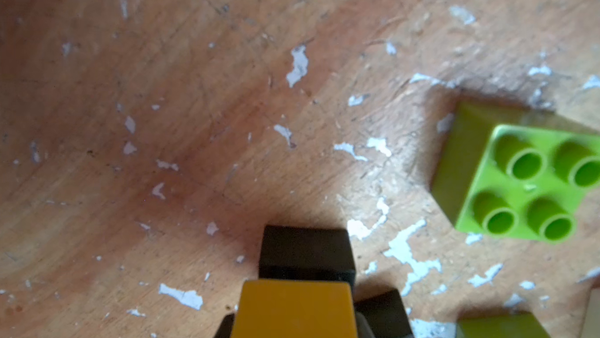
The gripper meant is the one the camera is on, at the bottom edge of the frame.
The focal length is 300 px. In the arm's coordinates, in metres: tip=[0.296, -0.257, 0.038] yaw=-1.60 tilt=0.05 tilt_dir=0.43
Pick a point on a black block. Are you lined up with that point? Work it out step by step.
Black block: at (304, 254)
Going straight down, the gripper lands at: (290, 330)
Offset right in the image ≈ 0.004 m
Offset up in the image ≈ 0.018 m
Image right, in the arm's axes = (cos(yaw), sin(yaw)) = (cos(-1.60), sin(-1.60)) = (-0.029, -1.000)
Image up, in the arm's axes = (-sin(yaw), cos(yaw)) = (1.000, -0.029)
Move = offset right × image right + offset up × image up = 0.004 × (-0.029, -1.000) + 0.018 × (1.000, -0.029) = (0.018, -0.005) m
Goal = tip + move = (0.296, -0.257) + (0.018, -0.005) = (0.314, -0.262) m
Distance to move = √(0.018² + (-0.005)²) = 0.019 m
Lined up (within 0.02 m)? 0.019 < 0.02, so yes
